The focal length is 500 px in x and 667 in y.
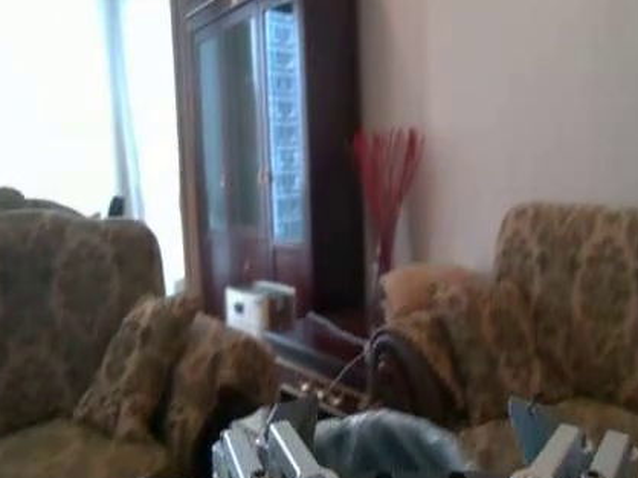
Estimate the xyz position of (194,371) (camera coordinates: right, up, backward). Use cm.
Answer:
(-39.1, -31.9, -164.6)

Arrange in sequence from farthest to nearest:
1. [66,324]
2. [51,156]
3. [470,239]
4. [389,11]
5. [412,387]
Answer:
[51,156]
[389,11]
[470,239]
[66,324]
[412,387]

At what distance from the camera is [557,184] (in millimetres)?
2097

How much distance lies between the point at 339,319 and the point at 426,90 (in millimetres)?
1070

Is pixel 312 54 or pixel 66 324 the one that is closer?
pixel 66 324

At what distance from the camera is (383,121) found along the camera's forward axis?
2961 mm

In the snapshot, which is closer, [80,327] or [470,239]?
[80,327]

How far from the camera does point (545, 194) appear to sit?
7.040 ft

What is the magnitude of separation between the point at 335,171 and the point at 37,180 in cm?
212.3

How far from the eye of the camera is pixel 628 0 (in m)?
1.826

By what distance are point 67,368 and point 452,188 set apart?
71.76 inches

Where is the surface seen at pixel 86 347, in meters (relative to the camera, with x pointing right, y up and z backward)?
(-0.843, -0.299, -1.930)

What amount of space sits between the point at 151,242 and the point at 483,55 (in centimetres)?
165.8

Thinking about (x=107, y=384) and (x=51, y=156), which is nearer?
(x=107, y=384)

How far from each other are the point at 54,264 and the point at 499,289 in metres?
1.635

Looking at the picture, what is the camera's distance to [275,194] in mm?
3262

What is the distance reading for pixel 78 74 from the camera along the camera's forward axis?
12.702ft

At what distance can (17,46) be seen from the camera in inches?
144.21

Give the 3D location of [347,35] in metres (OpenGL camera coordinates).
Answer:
(0.180, 0.928, -3.043)

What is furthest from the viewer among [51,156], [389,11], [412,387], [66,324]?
[51,156]

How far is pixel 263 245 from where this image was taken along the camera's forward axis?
339.6cm

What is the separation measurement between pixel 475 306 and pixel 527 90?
0.965 meters

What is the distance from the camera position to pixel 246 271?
142.00 inches
